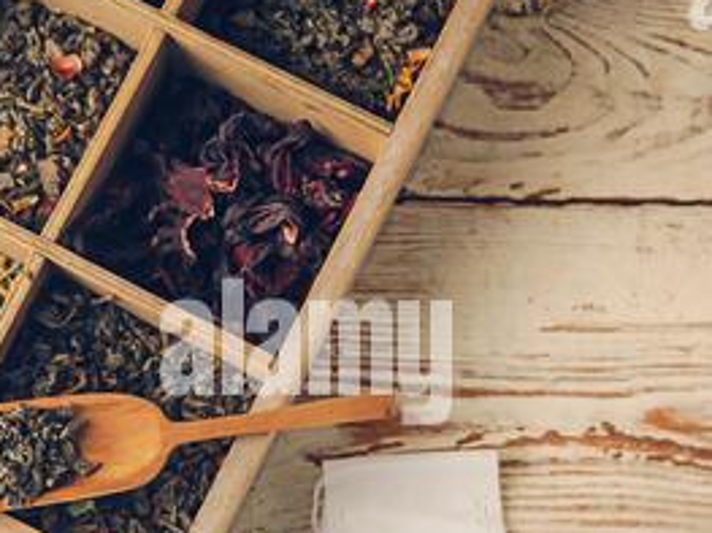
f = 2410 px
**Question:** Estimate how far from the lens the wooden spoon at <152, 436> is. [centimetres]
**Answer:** 80.7 cm

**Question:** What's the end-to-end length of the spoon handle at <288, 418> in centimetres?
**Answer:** 7.7 cm

